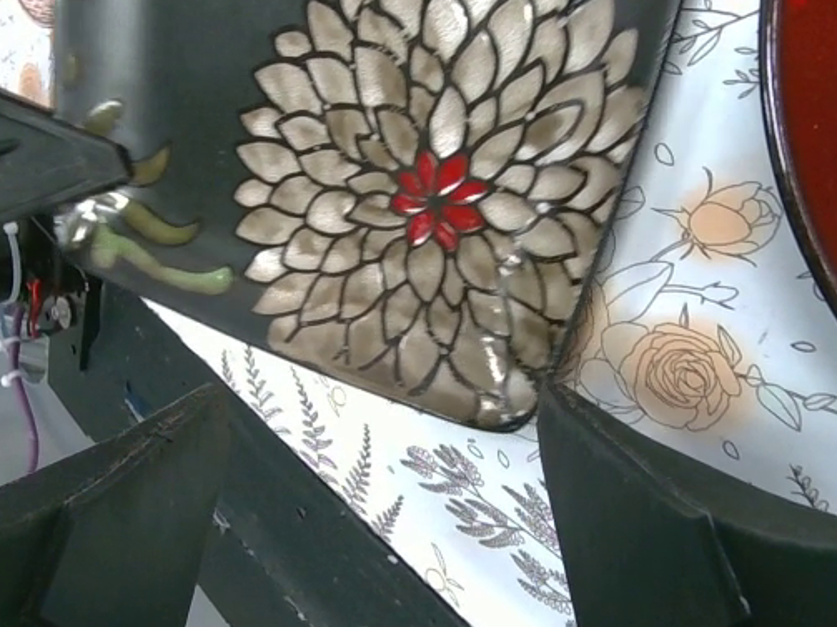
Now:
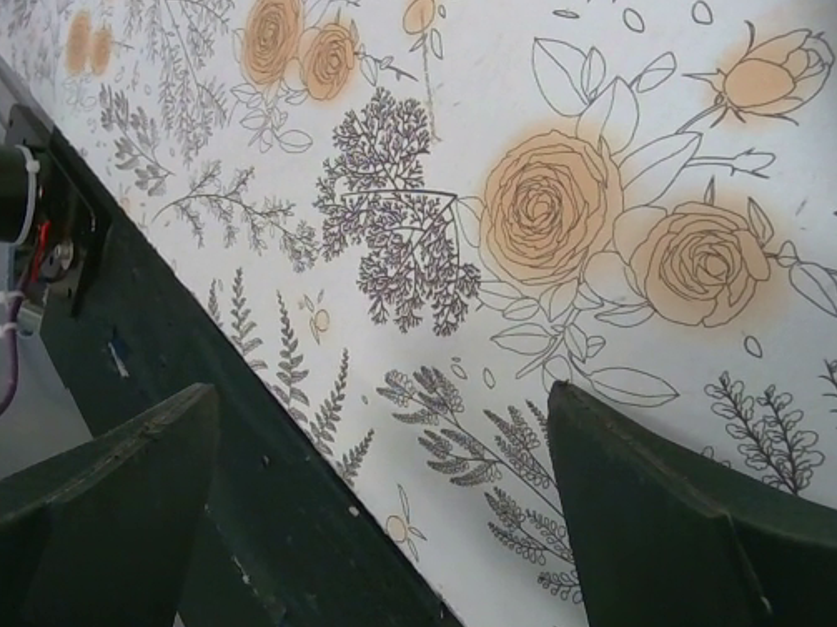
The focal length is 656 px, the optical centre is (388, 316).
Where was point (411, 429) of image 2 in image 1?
[438, 497]
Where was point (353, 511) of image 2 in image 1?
[392, 559]
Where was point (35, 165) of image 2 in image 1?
[14, 227]
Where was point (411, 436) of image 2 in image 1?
[438, 503]
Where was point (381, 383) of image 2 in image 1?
[404, 456]
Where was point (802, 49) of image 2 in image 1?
[755, 199]
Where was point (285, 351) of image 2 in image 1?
[307, 421]
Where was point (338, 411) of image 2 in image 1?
[367, 477]
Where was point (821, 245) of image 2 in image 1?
[781, 371]
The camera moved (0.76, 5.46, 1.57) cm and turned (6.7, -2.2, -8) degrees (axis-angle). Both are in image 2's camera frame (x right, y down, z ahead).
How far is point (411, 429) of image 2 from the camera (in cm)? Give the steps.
Match in image 1: (438, 497)
Lens distortion: small
With the camera's turn undone = (438, 497) rotated by (-6.7, 2.2, 8) degrees = (434, 591)
Shift in y = 591 - 429 = 162 px
Pixels from centre = 591 - 316 = 275 px
Depth = (focal length * move down - pixels from centre * move ahead) / shift = (656 * 5.46 - 275 * 1.57) / 162 = (3581.76 - 431.75) / 162 = 3150.01 / 162 = 19.4 cm
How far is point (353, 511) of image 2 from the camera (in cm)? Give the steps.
Match in image 1: (392, 559)
Lens distortion: small
With the camera's turn undone = (392, 559) rotated by (-6.7, 2.2, 8) degrees = (377, 650)
Shift in y = 650 - 511 = 139 px
Pixels from centre = 650 - 316 = 334 px
Depth = (focal length * move down - pixels from centre * move ahead) / shift = (656 * 5.46 - 334 * 1.57) / 139 = (3581.76 - 524.38) / 139 = 3057.38 / 139 = 22.0 cm
